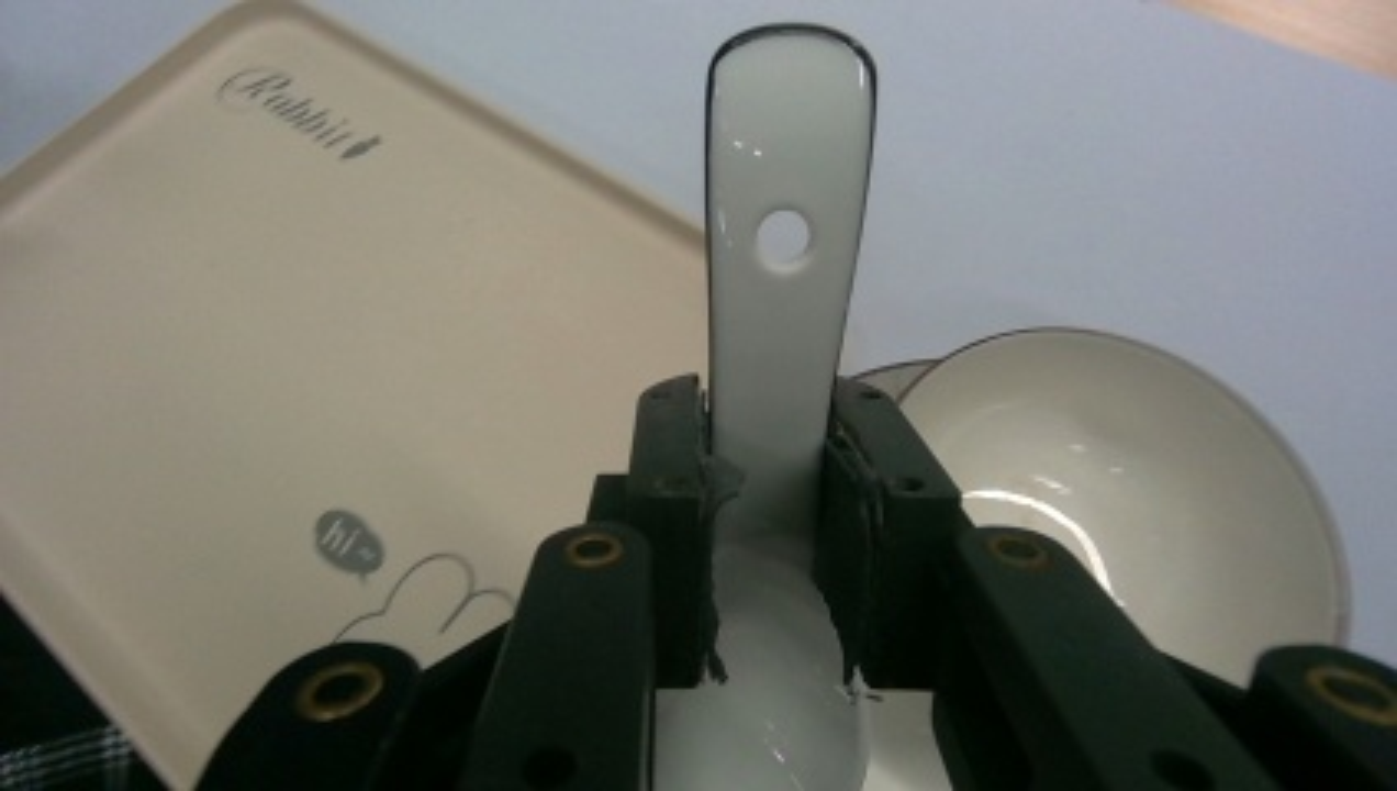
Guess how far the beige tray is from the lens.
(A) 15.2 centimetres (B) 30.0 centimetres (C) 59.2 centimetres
B
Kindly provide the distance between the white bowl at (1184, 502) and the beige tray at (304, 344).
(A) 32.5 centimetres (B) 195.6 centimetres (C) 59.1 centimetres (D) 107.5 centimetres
A
